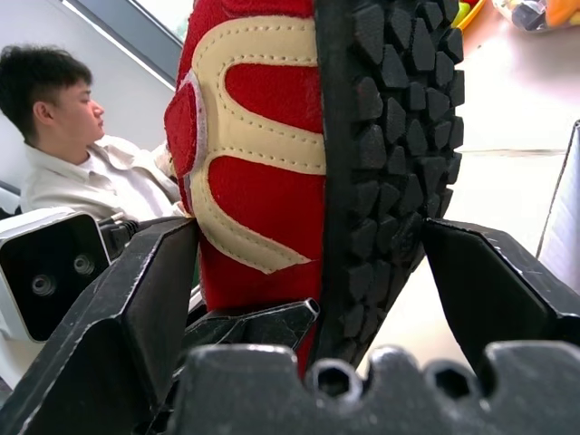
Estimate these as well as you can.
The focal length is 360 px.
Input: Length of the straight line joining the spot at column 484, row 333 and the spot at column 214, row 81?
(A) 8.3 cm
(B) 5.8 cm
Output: A
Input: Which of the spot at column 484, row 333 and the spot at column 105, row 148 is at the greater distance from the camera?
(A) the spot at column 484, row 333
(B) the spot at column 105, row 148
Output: B
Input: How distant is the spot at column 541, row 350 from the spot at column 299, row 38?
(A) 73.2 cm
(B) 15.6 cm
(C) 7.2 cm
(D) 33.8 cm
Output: C
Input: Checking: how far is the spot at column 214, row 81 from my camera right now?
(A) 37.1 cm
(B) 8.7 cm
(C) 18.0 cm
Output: B
